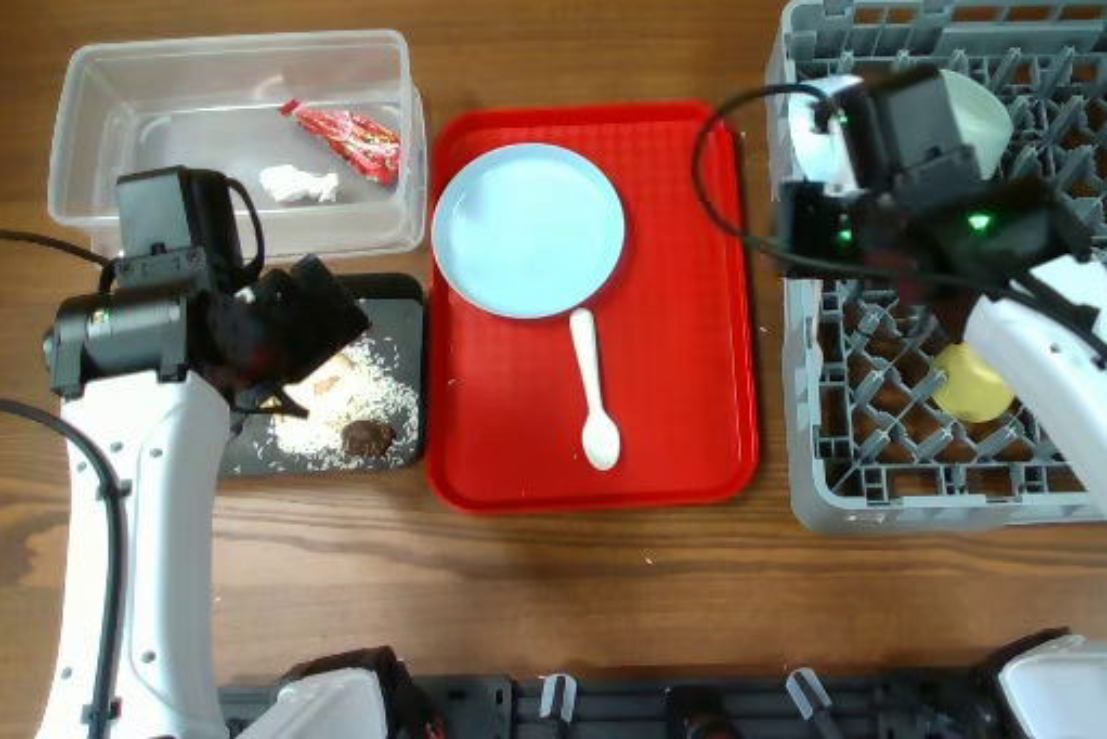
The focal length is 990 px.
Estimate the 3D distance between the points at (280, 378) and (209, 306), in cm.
16.5
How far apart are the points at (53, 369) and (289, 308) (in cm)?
20.4
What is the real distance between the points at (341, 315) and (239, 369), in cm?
13.1
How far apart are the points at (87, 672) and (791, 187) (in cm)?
47.7
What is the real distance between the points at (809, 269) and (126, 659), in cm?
45.5
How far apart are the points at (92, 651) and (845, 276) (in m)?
0.487
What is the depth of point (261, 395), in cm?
66.4
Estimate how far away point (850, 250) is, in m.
0.635
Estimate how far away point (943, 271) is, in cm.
50.8
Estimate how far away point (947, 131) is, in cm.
54.8
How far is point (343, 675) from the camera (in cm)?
66.7
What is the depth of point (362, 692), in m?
0.657
